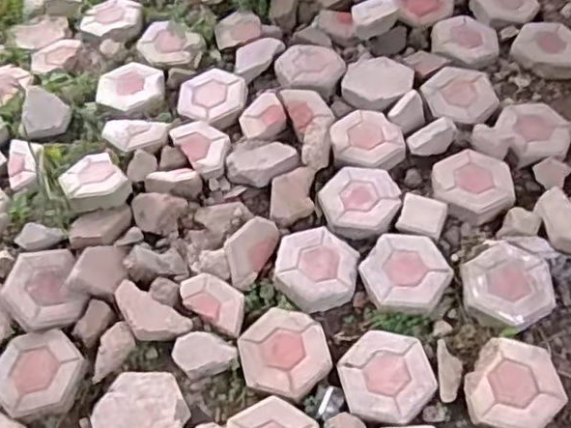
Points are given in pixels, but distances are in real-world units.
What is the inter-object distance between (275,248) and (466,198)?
48.5cm

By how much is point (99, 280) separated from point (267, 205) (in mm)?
465

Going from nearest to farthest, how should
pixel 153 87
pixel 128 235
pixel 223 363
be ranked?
pixel 223 363 → pixel 128 235 → pixel 153 87

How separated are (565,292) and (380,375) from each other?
48.4cm

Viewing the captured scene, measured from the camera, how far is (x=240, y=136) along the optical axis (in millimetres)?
1842

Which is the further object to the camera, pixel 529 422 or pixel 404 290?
pixel 404 290

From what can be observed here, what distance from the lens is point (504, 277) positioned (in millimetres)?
1523

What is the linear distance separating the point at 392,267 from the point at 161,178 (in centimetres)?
62.5

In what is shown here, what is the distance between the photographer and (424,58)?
1.926 meters

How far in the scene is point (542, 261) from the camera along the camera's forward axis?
155.3 centimetres

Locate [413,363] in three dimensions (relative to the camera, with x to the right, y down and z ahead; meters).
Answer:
(0.276, 0.324, 1.436)

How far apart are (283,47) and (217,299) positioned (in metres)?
0.823

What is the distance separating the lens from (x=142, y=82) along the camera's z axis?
1906 millimetres

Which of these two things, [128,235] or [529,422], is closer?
[529,422]

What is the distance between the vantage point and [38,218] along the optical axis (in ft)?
5.471

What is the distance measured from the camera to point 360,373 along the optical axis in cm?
144.4

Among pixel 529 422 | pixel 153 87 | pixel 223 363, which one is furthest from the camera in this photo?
pixel 153 87

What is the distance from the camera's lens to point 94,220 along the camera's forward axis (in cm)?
166.2

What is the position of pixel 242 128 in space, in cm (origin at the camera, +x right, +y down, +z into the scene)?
(-12.0, -23.5, 183.7)

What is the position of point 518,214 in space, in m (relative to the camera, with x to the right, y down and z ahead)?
(0.573, 0.000, 1.637)

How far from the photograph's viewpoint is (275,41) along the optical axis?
6.510 ft

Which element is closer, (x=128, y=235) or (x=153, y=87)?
(x=128, y=235)

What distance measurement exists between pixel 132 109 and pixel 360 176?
676 millimetres
